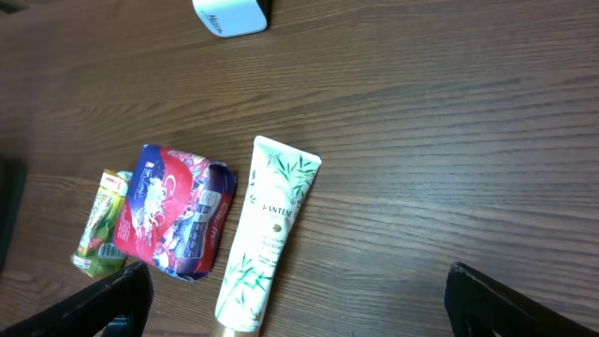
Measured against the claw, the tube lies left.
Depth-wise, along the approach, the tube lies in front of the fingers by 20.4 centimeters.
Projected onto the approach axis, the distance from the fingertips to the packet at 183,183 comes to 20.9 centimeters.
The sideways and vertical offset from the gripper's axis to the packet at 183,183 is 11.9 centimeters to the left and 7.6 centimeters down.
